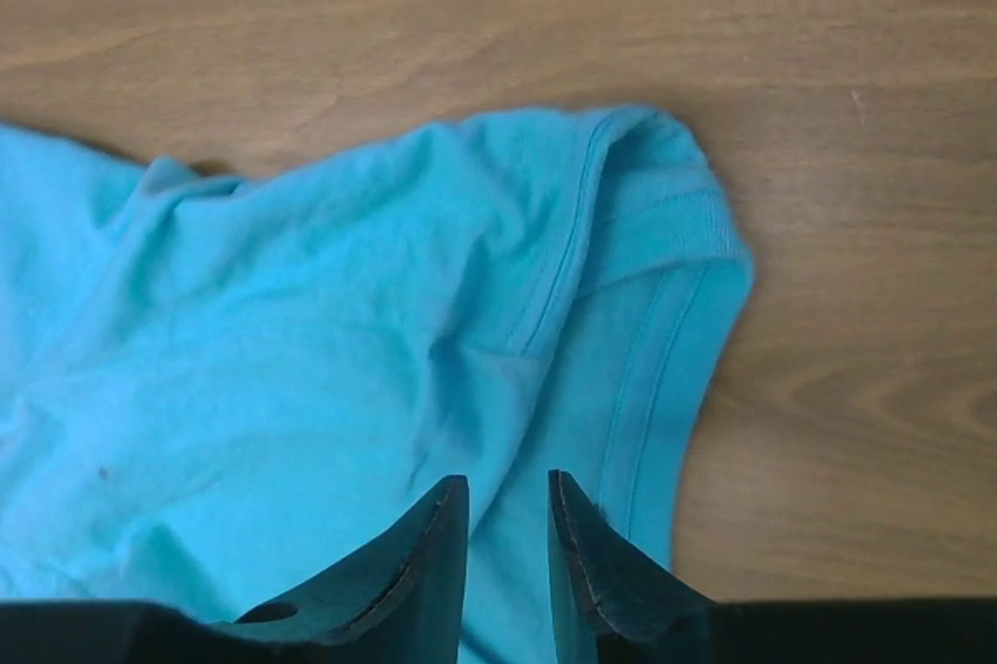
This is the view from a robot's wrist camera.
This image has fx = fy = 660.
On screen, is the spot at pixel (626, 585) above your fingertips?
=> No.
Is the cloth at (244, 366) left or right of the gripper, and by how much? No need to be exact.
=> Measured sideways from the fingers, the position of the cloth at (244, 366) is 8cm to the left.
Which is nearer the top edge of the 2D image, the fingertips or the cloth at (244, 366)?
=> The cloth at (244, 366) is closer to the top edge than the fingertips.
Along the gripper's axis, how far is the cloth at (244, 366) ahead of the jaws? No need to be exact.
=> Measured along the approach axis, the fingertips are short of the cloth at (244, 366) by 6cm.
